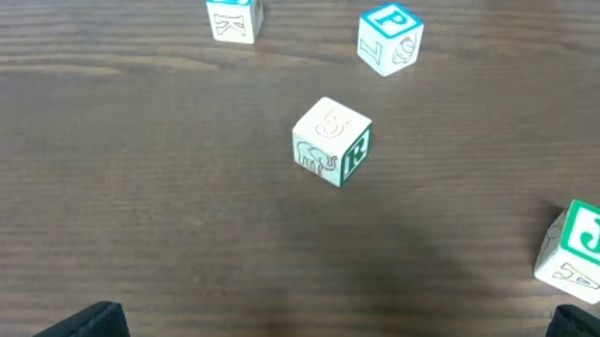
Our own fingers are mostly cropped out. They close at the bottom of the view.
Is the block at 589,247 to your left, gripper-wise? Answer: no
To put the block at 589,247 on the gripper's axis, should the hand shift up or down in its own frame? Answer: down
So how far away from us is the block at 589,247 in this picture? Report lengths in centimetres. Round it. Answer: around 19 centimetres
